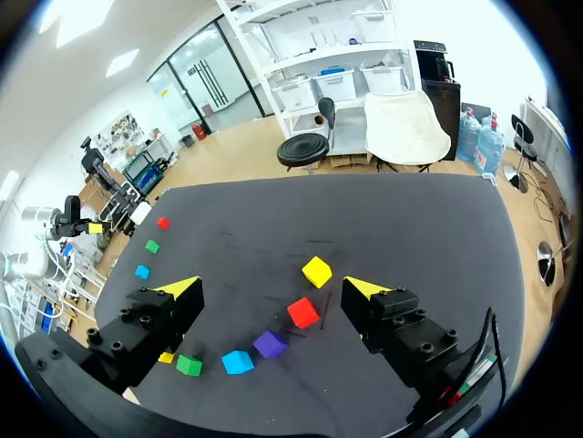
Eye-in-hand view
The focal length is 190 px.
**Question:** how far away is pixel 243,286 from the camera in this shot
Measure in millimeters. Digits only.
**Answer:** 321

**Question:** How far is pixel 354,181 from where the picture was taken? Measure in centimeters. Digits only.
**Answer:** 39.2

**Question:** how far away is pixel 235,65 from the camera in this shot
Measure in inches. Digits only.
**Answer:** 109.6

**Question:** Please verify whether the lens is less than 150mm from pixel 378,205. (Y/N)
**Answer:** N

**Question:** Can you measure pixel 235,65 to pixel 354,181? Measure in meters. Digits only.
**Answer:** 3.728

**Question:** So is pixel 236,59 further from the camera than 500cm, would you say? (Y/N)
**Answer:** N

